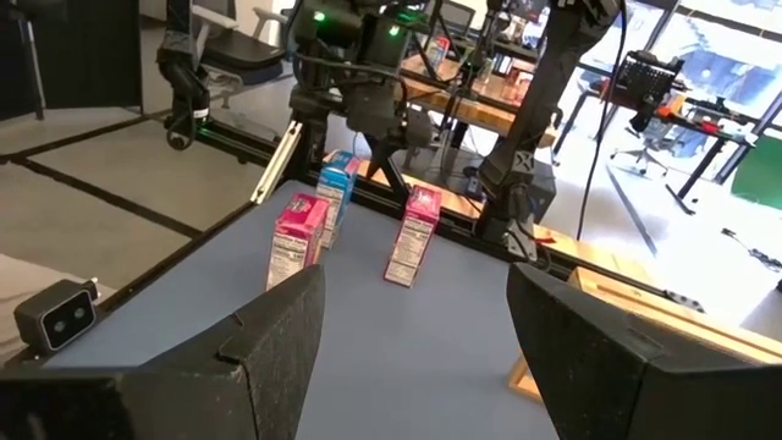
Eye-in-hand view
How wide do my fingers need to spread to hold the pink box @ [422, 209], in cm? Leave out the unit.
4.0

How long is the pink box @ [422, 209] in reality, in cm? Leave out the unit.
13.5

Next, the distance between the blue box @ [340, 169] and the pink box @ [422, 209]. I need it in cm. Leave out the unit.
12.1

